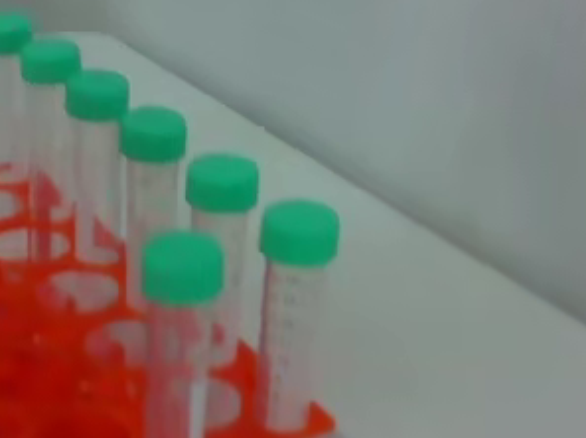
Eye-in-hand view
<question>What distance is the spot at pixel <429, 277> from the camera at?</question>
<answer>About 55.9 centimetres.</answer>
<question>What distance is the spot at pixel <107, 200> from the camera at?</question>
<answer>About 41.6 centimetres.</answer>
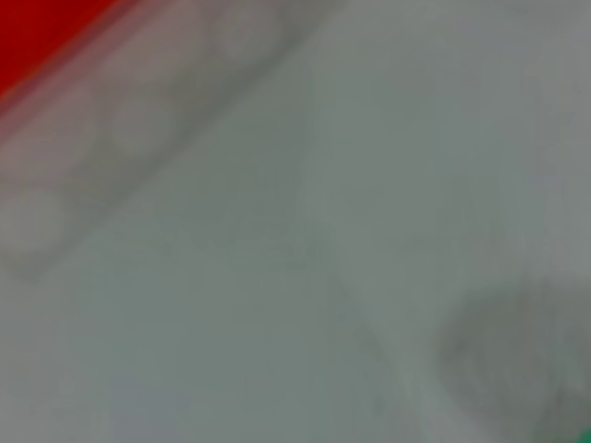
<question>What distance is the spot at pixel <165, 359> from the camera at?</question>
<answer>About 22.1 centimetres.</answer>
<question>What distance is the spot at pixel <386, 286> from the camera at?</question>
<answer>About 23.3 centimetres.</answer>
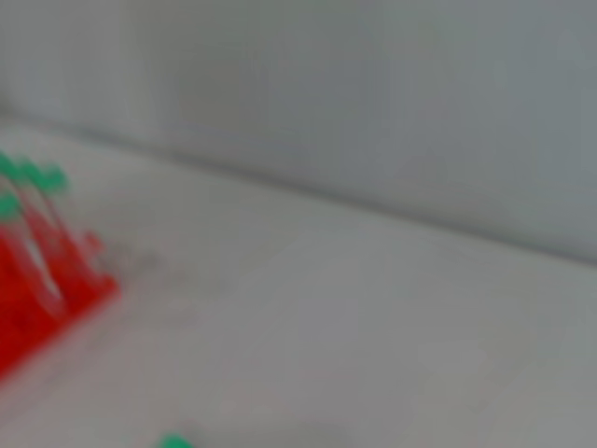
<question>What distance is the spot at pixel <561, 287> from the camera at?</question>
<answer>About 43.7 centimetres.</answer>
<question>What distance is the spot at pixel <202, 65> from the camera at?</question>
<answer>About 57.0 centimetres.</answer>
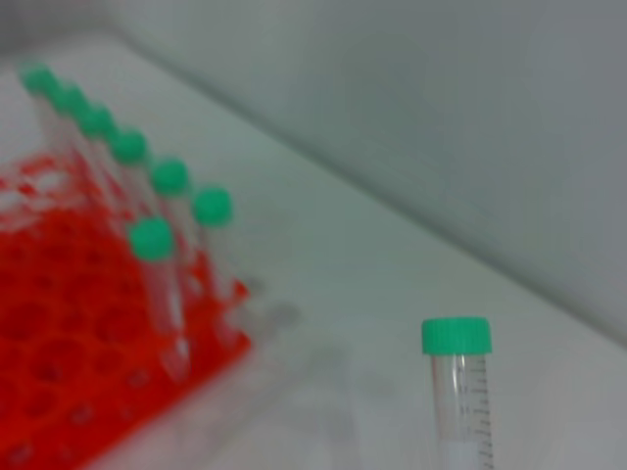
<question>What distance is the spot at pixel <109, 100> from the camera at?</question>
<answer>About 64.3 centimetres.</answer>
<question>What distance is the spot at pixel <609, 128> from the camera at?</question>
<answer>About 37.9 centimetres.</answer>
